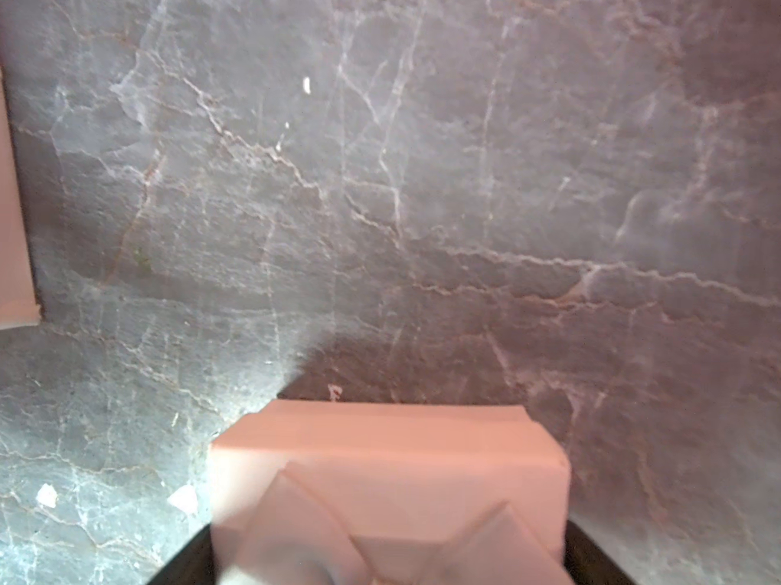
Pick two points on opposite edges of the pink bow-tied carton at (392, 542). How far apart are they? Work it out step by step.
Real span ≈ 7.1 cm
Opposite edges: (213, 542), (563, 542)
Apparent span = 563 - 213 = 350 px
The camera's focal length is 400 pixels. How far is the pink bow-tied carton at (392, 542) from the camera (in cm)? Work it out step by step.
Depth = focal length * real span / apparent span = 400 * 7.1 / 350 = 8.1 cm
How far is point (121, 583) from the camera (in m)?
0.13
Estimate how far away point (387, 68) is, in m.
0.10
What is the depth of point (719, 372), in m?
0.10
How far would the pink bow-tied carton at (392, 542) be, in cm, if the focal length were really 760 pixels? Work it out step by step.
Depth = focal length * real span / apparent span = 760 * 7.1 / 350 = 15.4 cm
